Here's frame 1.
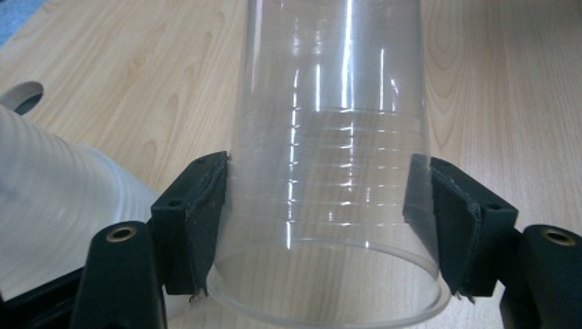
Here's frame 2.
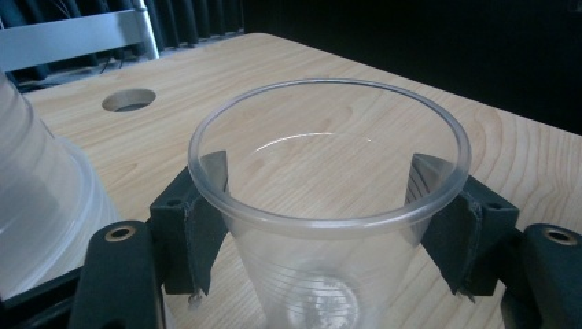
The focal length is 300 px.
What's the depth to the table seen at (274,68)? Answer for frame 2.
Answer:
The camera is 0.368 metres from the table seen at (274,68).
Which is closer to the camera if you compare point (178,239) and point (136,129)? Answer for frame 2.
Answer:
Point (178,239) is closer to the camera.
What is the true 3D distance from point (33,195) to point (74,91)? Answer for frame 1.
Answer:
roughly 0.257 metres
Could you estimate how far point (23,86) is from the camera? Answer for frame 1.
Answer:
It's 0.307 metres away.
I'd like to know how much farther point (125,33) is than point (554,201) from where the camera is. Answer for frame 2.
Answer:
Depth difference is 1.245 metres.
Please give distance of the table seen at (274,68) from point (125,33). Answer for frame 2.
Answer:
Estimated: 1.432 metres.
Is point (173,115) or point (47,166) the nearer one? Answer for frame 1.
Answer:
Going with point (47,166).
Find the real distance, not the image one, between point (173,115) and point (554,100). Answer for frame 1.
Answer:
Close to 0.296 metres.
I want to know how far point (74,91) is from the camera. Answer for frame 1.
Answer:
Roughly 0.290 metres.
